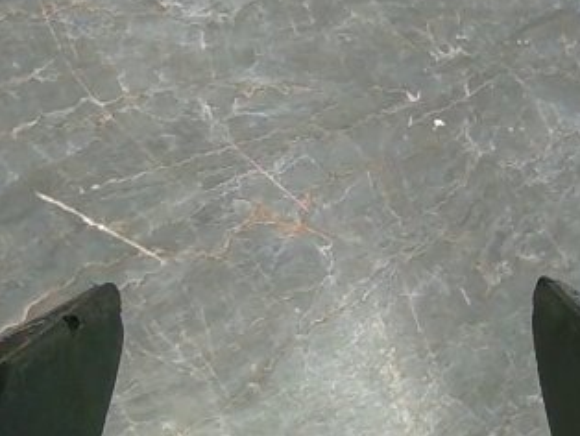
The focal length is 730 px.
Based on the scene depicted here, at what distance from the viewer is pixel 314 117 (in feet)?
1.414

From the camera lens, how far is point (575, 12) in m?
0.575

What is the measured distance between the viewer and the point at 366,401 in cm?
39.5

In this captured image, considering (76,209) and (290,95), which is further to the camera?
(290,95)

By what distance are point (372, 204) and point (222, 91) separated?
110mm

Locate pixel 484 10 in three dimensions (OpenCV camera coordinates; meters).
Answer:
(0.145, -0.154, 0.525)

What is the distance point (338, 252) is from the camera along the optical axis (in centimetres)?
41.3

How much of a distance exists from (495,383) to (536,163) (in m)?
0.164

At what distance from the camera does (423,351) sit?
1.379ft

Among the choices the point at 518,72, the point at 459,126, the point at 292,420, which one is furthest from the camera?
the point at 518,72

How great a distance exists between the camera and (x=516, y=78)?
52.0 centimetres

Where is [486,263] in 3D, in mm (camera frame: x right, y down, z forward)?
(127, 29, 460)

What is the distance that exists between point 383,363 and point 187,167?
15.3 centimetres

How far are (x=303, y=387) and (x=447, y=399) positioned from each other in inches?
3.71

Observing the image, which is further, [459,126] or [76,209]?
[459,126]

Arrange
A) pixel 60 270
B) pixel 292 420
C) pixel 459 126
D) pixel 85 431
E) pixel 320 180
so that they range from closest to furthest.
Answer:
pixel 85 431 → pixel 60 270 → pixel 292 420 → pixel 320 180 → pixel 459 126

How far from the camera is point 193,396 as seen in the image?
354 mm

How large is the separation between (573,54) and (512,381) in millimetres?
273

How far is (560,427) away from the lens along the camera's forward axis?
0.418ft

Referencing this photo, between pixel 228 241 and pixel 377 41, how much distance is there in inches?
6.97

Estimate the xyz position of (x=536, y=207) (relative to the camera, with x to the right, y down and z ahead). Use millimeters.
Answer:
(172, -7, 494)

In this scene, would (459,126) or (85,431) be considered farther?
(459,126)

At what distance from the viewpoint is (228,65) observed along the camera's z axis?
41.4cm
